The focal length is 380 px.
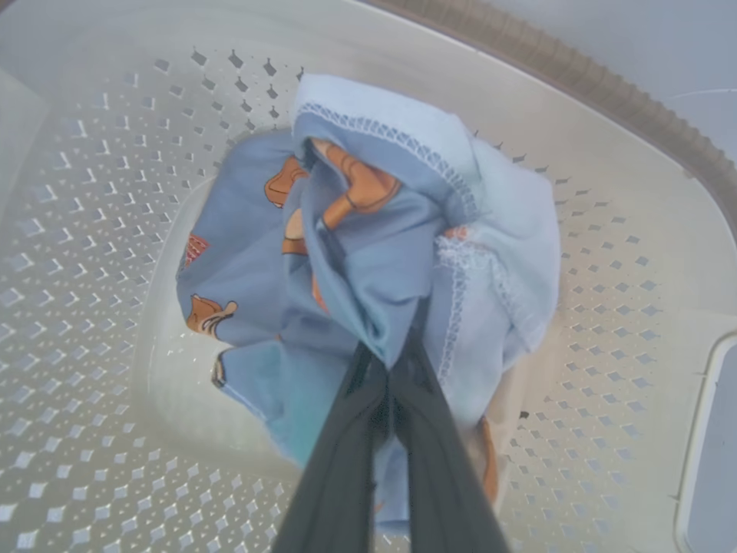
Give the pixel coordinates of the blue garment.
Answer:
(371, 269)

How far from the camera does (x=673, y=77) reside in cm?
17.5

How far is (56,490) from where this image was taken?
0.163 m

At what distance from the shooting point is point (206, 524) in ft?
0.580

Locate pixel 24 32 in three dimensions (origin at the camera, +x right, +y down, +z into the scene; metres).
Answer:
(-0.106, -0.075, 0.115)

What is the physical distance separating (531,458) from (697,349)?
4.00 inches

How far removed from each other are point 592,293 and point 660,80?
4.72 inches

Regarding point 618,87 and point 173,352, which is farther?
point 173,352

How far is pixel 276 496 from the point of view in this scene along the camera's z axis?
0.208 metres

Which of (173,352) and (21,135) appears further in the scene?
(173,352)

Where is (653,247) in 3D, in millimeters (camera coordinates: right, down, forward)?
(125, -13, 154)

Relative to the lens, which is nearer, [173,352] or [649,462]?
[649,462]

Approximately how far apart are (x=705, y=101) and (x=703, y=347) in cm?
14.8

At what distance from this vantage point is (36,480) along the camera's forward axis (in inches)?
6.37

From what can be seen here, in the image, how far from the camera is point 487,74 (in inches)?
5.13

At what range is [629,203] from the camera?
156mm

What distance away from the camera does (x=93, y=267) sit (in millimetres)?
197

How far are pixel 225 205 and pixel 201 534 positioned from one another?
0.151m
